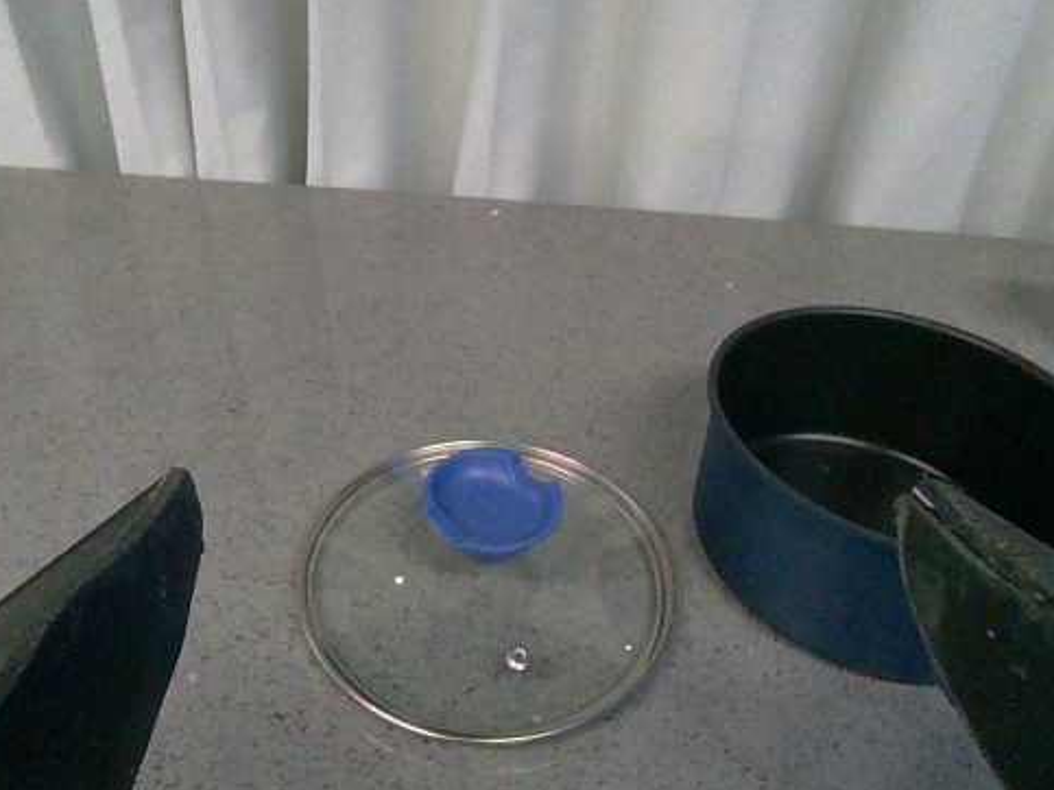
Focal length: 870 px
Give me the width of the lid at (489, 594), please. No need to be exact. 0.16 meters
